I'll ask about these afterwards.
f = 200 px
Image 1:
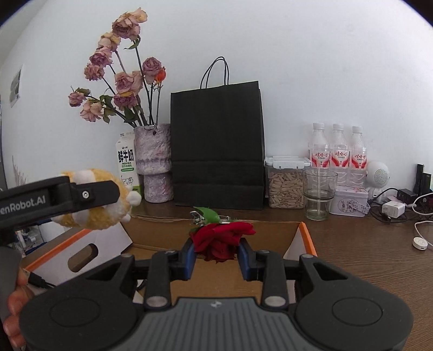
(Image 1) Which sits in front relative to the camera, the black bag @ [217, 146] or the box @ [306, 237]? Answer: Closer: the box
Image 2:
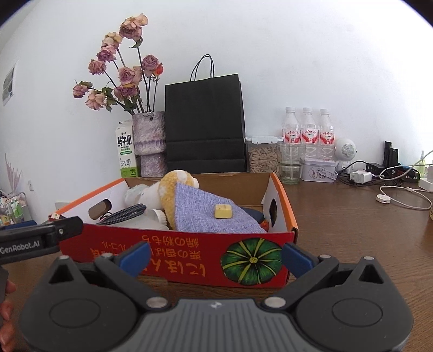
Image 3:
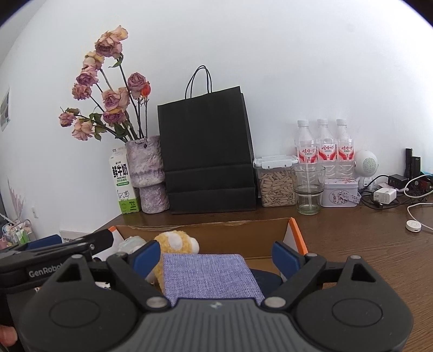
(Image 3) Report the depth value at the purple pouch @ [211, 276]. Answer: The depth is 204 mm.
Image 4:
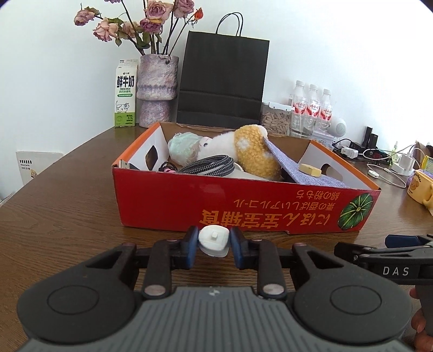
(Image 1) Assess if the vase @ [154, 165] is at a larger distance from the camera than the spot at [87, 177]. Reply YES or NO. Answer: YES.
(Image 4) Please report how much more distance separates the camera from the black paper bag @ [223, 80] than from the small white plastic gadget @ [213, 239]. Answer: That's about 412 mm.
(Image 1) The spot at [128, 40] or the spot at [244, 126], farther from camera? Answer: It would be the spot at [128, 40].
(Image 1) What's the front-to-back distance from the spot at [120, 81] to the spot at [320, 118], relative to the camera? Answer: Estimated 86 mm.
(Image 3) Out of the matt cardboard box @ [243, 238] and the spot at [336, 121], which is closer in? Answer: The matt cardboard box @ [243, 238] sits closer.
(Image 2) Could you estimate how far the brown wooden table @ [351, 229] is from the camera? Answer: Around 276 mm.
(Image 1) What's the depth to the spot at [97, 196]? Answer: Roughly 130 mm from the viewpoint.
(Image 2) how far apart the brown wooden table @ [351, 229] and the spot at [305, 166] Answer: Around 305 mm, point to point.
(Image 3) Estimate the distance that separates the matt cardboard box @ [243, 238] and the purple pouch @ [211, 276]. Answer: Looks like 119 mm.
